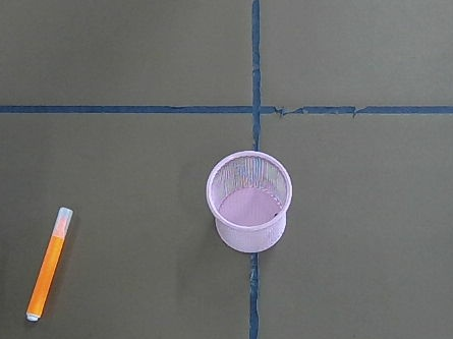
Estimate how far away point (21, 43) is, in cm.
93.1
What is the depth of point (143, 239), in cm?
83.9
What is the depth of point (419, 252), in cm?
83.3
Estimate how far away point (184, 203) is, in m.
0.853
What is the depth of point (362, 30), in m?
0.940
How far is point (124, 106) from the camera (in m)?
0.900
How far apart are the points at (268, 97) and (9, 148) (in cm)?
32.8
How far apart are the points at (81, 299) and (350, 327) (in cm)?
30.7
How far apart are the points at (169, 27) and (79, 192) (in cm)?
25.1
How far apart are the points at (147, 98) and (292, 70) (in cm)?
19.0
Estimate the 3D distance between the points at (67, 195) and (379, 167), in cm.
37.9
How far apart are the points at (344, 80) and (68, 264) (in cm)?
40.9
